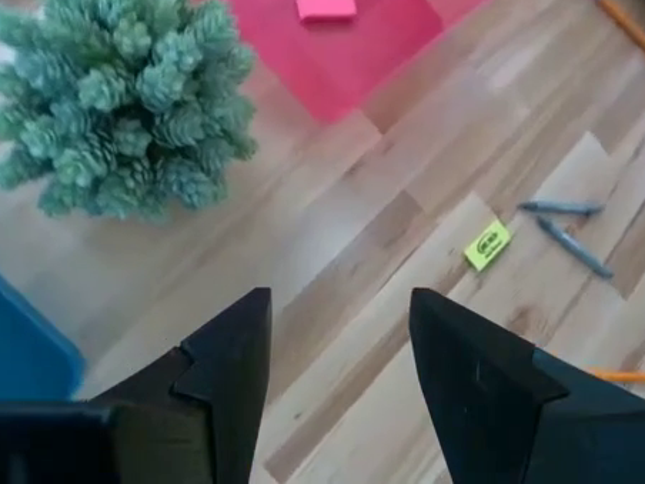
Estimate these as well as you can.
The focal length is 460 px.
**Question:** Along the tool's pointing axis, how far past the tip is the yellow eraser near (x=493, y=240)?
[A] 27.0 centimetres [B] 41.7 centimetres
**Answer:** A

**Question:** How far left or right of the fingertips is the yellow eraser near (x=493, y=240)?
[A] right 14.7 centimetres [B] left 14.7 centimetres
**Answer:** A

**Question:** 20 centimetres forward along the gripper axis — would that still leave it short of the grey crayon near (x=565, y=240)?
[A] No [B] Yes
**Answer:** B

**Question:** How far left or right of the fingertips is the grey crayon near (x=565, y=240)?
[A] left 22.0 centimetres [B] right 22.0 centimetres
**Answer:** B

